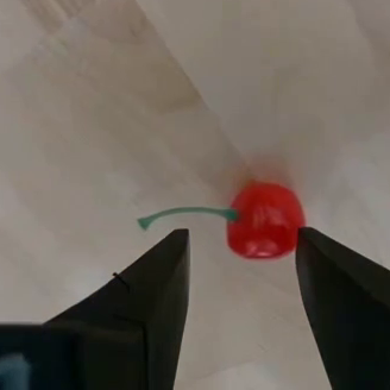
How far would the fingers have to move in a straight line to touch the red cherry @ (263,220), in m? A rough figure will do. Format: JSON
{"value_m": 0.02}

